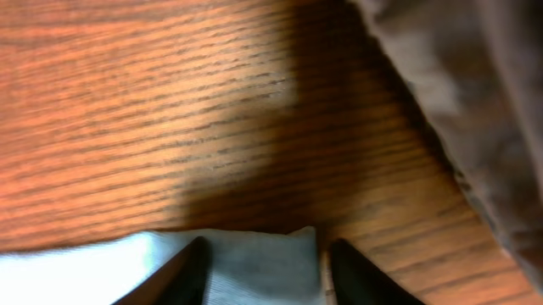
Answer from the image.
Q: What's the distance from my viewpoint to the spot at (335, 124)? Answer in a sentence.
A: The range from the camera to the spot at (335, 124) is 98 mm.
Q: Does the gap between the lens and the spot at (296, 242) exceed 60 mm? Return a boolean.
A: True
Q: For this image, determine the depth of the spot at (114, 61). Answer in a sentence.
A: The spot at (114, 61) sits 96 mm from the camera.
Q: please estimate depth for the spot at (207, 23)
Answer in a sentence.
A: Looking through the camera, the spot at (207, 23) is about 95 mm away.
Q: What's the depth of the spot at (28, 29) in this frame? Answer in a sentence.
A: From the look of it, the spot at (28, 29) is 95 mm from the camera.
